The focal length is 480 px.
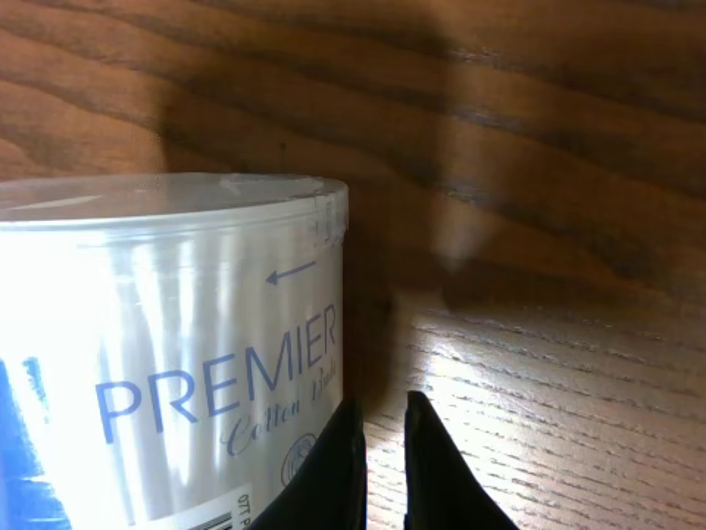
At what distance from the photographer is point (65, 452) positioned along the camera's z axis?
3.15 inches

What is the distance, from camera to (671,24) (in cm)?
8.7

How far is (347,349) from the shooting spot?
5.09 inches

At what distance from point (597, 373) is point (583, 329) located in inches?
0.43

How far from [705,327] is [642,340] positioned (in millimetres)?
12

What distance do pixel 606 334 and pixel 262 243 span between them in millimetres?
77

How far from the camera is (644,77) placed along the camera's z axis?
91 millimetres

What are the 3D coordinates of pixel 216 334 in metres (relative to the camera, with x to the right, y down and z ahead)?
(-0.023, 0.012, 0.084)

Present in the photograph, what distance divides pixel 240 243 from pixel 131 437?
0.037 meters

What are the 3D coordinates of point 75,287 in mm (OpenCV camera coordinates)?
(-42, 3, 74)

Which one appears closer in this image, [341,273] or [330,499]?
[330,499]

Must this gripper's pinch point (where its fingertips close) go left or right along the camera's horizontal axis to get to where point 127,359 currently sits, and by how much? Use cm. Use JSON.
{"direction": "left", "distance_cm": 4.1}

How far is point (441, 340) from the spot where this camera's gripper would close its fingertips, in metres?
0.033

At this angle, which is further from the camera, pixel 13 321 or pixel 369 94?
pixel 369 94

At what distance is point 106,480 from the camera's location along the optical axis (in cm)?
8.2

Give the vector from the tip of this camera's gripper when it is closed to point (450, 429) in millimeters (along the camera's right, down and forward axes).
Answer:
(21, 8, 28)

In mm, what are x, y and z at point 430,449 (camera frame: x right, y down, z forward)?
(12, 28, 71)

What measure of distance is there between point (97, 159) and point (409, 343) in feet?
0.358

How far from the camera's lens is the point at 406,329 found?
0.121m

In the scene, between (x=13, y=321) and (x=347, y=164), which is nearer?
(x=13, y=321)

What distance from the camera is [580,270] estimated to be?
103 mm

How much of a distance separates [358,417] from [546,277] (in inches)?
2.07

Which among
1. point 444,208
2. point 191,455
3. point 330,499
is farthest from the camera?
point 444,208

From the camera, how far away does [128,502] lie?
0.273 feet

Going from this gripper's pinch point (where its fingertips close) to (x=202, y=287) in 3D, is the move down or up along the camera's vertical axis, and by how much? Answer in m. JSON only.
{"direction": "up", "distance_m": 0.031}

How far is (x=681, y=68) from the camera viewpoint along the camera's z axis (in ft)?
0.290

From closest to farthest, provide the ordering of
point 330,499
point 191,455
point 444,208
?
point 330,499
point 191,455
point 444,208
